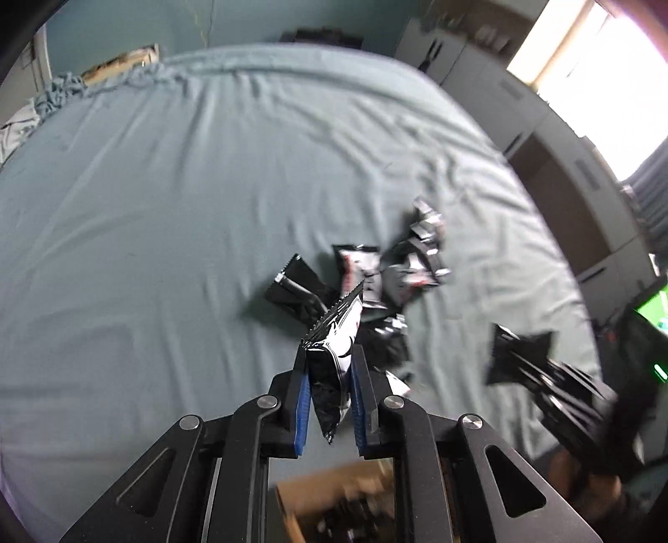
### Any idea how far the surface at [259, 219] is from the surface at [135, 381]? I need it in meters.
Approx. 0.221 m

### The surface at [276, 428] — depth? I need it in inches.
Approx. 2.7 in

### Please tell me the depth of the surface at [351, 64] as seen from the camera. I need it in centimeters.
Approx. 55.7 cm

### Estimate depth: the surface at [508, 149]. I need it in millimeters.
Approx. 854 mm

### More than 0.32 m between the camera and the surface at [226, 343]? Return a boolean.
False

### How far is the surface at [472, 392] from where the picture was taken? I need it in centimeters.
Approx. 26.7 cm

